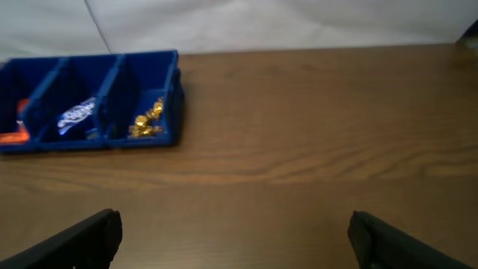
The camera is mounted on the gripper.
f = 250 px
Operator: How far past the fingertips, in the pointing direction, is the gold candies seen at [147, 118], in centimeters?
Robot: 29.7 cm
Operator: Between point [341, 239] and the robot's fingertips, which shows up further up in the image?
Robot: The robot's fingertips
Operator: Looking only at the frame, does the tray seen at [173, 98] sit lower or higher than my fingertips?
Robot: Higher
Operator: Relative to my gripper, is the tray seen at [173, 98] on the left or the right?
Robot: Left
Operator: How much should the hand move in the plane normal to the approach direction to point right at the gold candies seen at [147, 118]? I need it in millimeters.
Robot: 156 mm to the left; 92 mm down
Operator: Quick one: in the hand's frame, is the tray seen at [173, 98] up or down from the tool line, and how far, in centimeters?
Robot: 5.3 cm down
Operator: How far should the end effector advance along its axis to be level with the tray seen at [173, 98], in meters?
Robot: 0.286 m
